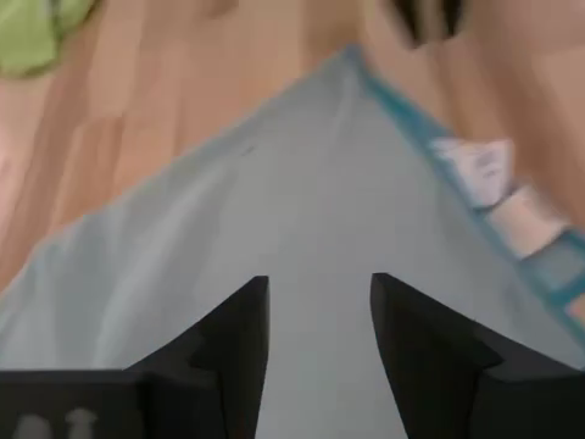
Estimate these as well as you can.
Question: How far from the camera would you say the cloth near <290, 207> is? Answer in a sentence.
Answer: I'd estimate 21.7 centimeters.

Question: I need the depth offset of point <71, 193> relative to point <189, 239>, please. Tell me briefly.
Answer: By about 4.1 centimeters.

Question: which one is more distant point <107, 338> or point <321, 22>
Answer in a sentence.
Answer: My answer is point <321, 22>.

Question: Distance, the cloth near <290, 207> to point <184, 209>? Answer in a sentence.
Answer: I get 6.6 centimeters.

Question: depth from camera for point <184, 209>
Tell me briefly.
Answer: Estimated at 23.5 centimeters.

Question: I want to know how far point <527, 70> is from the camera. Tell me briefly.
Answer: Somewhere near 22.1 centimeters.

Question: Length of the straight line joining point <71, 193> and point <527, 70>? Answer in a sentence.
Answer: It comes to 29.2 centimeters.

